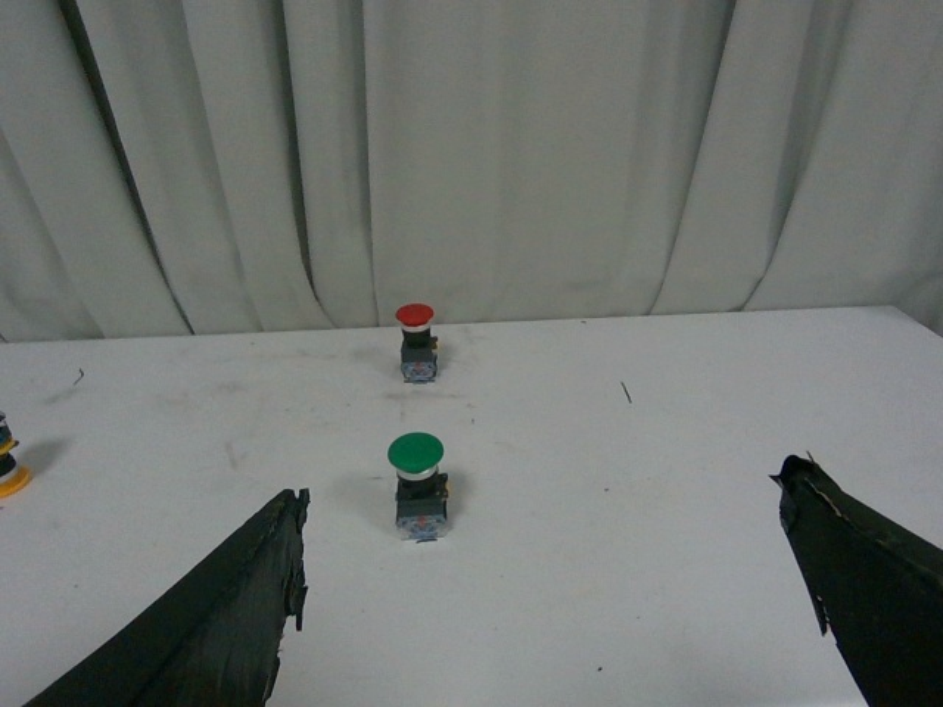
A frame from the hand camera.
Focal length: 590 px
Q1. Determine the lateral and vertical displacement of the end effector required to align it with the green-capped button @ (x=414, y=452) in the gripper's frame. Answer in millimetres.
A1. left: 49 millimetres; down: 189 millimetres

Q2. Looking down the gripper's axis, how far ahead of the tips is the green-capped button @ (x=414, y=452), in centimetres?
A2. 24.4 centimetres

